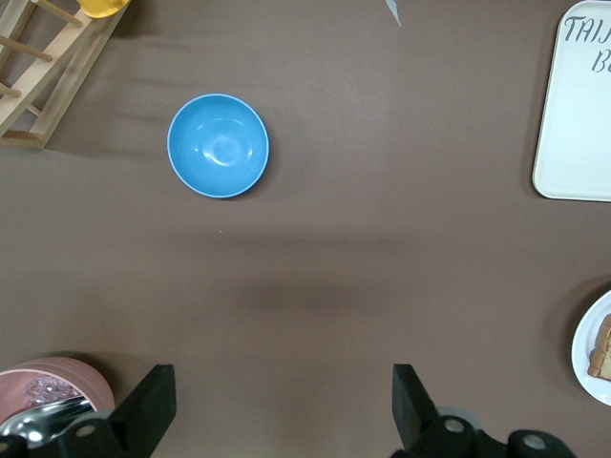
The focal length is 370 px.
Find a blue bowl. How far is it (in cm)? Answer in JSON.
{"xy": [218, 145], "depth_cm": 52.6}
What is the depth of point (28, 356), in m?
0.602
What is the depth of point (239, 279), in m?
0.575
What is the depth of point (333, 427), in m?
0.624
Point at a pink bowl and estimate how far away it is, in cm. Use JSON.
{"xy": [53, 386], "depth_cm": 58.5}
